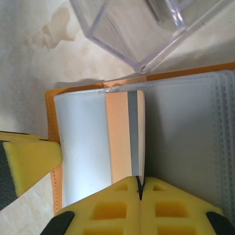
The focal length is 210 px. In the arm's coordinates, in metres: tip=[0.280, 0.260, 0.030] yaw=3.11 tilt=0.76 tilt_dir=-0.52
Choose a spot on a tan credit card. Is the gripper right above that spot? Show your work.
Tan credit card: pixel (121, 140)
Where the gripper would land: (167, 173)
Offset right in the image ≈ -0.019 m
Offset up in the image ≈ 0.018 m
Image right, in the arm's axes = (cos(yaw), sin(yaw)) = (cos(3.11), sin(3.11)) = (-1.000, 0.032)
Image up, in the arm's axes = (-sin(yaw), cos(yaw)) = (-0.032, -1.000)
Move = offset right × image right + offset up × image up = -0.019 × (-1.000, 0.032) + 0.018 × (-0.032, -1.000) = (0.018, -0.019) m
Target = tip + move = (0.280, 0.260) + (0.018, -0.019) = (0.298, 0.241) m
Distance to move = √(0.018² + (-0.019)²) = 0.026 m
Lined up (within 0.02 m)? 0.026 ≥ 0.02, so no
